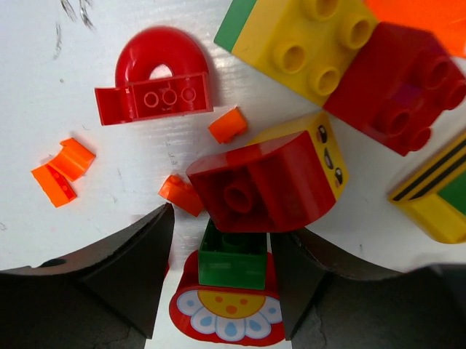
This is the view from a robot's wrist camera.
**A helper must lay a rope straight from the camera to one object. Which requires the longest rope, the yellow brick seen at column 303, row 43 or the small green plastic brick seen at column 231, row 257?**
the small green plastic brick

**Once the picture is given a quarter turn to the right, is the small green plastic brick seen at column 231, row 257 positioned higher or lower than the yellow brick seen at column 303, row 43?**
higher

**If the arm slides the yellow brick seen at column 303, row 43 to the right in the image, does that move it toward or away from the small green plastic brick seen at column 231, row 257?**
away from

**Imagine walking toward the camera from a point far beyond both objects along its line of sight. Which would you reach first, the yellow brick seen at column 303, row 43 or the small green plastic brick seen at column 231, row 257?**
the small green plastic brick

